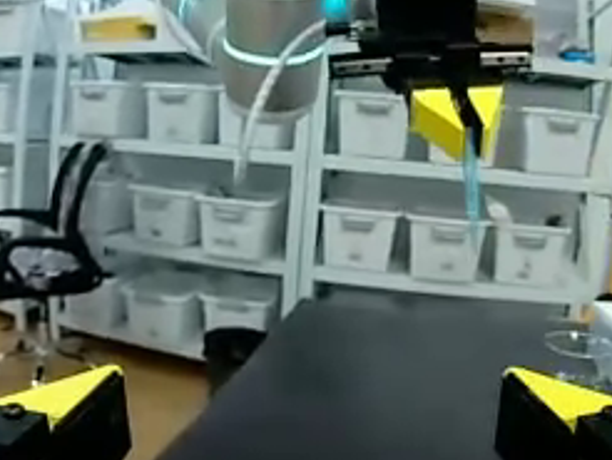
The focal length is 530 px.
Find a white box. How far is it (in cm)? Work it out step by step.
Location: (359, 232)
Endpoints: (324, 234), (394, 240)
Size in pixels = √((394 − 324)² + (240 − 234)²) = 70 px
Real size ≈ 25.4 cm
Distance = focal length × real size / size in pixels = 530 × 25.4 / 70 = 192.3 cm
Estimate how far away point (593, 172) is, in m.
1.896
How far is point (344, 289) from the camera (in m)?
2.166
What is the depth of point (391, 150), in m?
1.883
